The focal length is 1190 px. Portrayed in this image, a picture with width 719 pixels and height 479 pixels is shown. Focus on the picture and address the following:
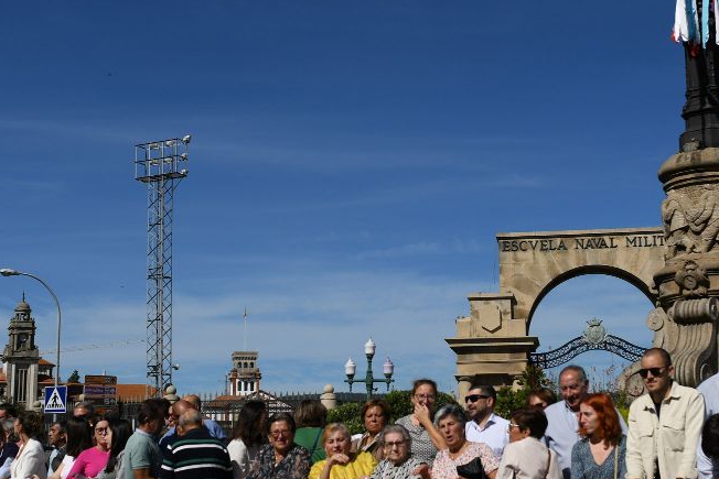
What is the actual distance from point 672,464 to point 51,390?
1994cm

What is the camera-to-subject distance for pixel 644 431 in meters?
7.21

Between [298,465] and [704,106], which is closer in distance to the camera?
[298,465]

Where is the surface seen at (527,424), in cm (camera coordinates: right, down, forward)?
(110, 120, 774)

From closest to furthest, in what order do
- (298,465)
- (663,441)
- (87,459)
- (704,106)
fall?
(663,441)
(298,465)
(87,459)
(704,106)

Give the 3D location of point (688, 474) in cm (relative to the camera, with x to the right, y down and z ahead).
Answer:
(193, 137, 693)

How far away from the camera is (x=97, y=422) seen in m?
10.4

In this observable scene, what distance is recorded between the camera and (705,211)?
52.0 feet

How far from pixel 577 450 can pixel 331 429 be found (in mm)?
1834

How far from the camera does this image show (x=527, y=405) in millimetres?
8242

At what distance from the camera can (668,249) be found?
16.3 metres

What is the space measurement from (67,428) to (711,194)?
928 cm

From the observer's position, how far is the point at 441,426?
26.1ft

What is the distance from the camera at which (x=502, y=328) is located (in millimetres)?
36547

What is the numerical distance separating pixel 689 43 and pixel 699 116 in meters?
1.07

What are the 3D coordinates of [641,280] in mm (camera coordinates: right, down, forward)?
(9499, 1379, 39899)

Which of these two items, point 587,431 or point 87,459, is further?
point 87,459

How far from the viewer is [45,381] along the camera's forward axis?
250ft

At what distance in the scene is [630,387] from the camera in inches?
420

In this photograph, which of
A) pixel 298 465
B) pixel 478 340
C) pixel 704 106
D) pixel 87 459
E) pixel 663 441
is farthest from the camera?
pixel 478 340

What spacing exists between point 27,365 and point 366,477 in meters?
76.5

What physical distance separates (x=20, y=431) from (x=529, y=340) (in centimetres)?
2643
